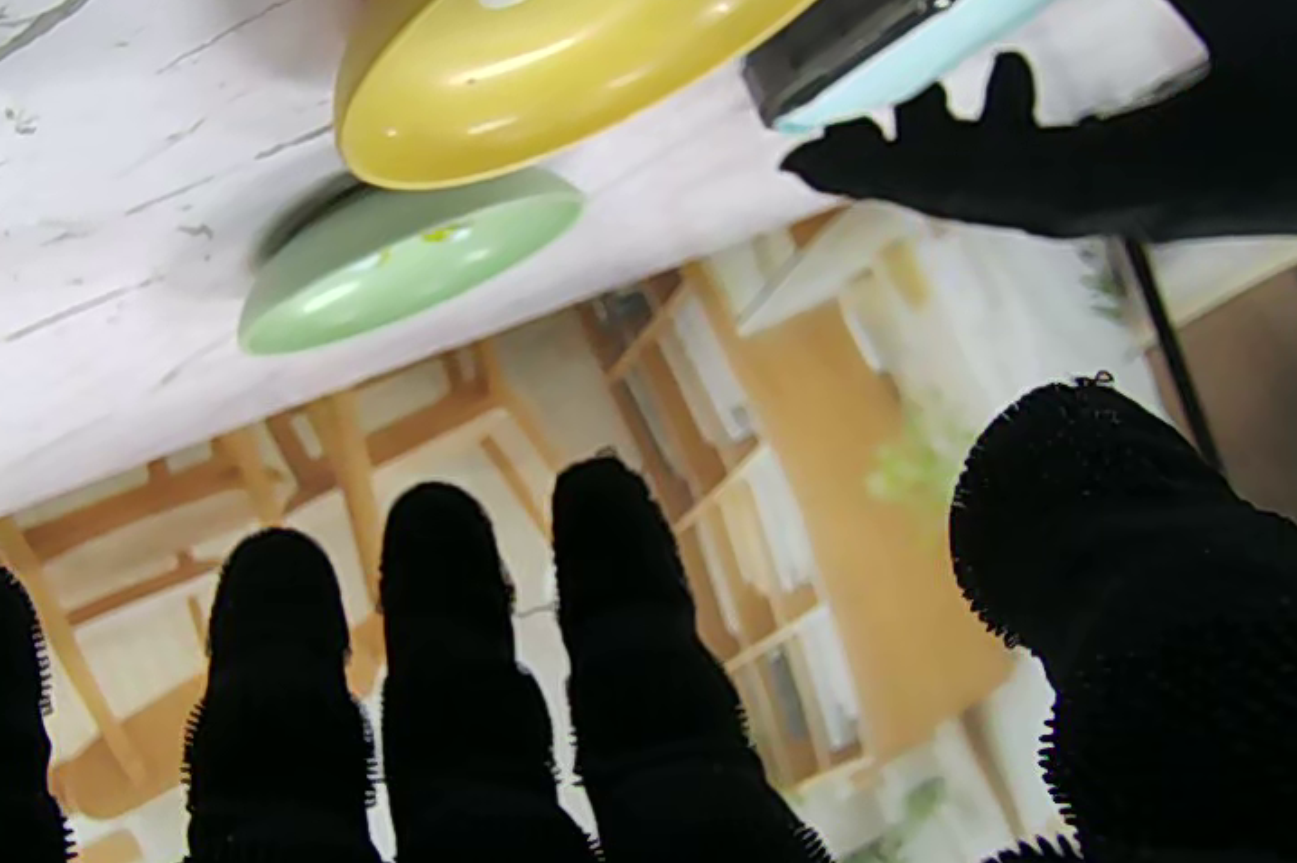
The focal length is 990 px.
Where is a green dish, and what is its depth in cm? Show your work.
Pixel: (322, 275)
Edge pixels: (242, 310), (564, 181)
Span in the image = sqrt((564 - 242)^2 + (310 - 181)^2) = 347 px
Actual span ≈ 8.4 cm
Distance from the camera = focal length * actual span / span in the image = 990 * 8.4 / 347 = 24.0 cm
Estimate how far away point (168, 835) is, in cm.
55.5
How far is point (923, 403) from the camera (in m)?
0.792
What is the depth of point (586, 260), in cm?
43.3
